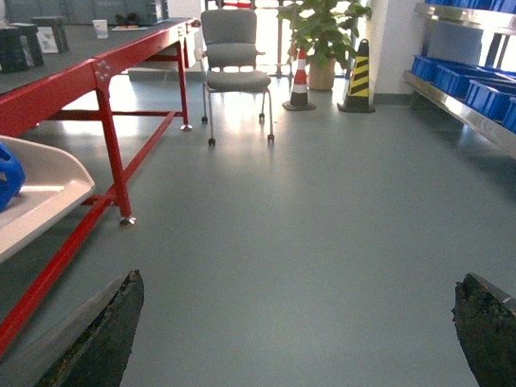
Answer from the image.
What distance is the tray @ column 10, row 221 from the robot's fingertips?
a. 12.5 cm
b. 26.1 cm
c. 54.5 cm

b

